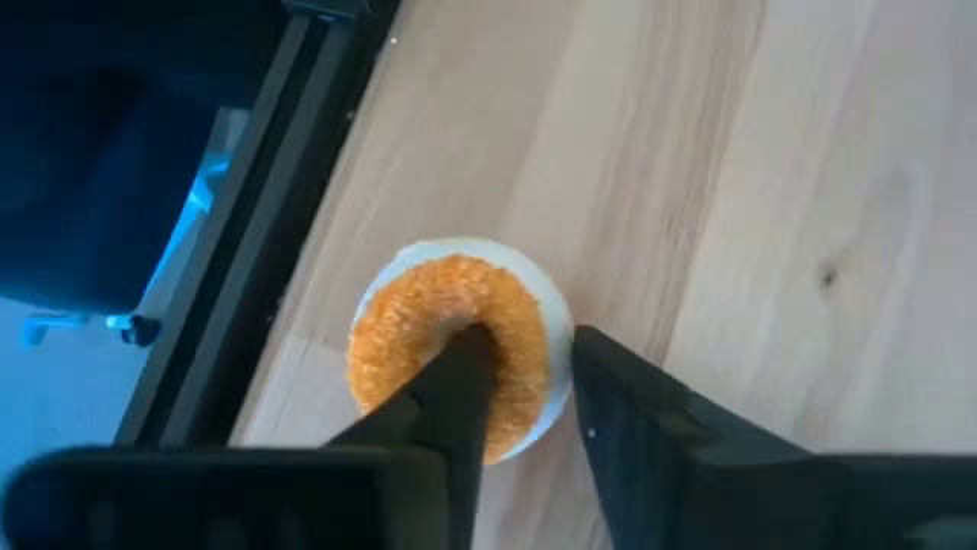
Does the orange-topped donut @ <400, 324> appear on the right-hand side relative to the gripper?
No
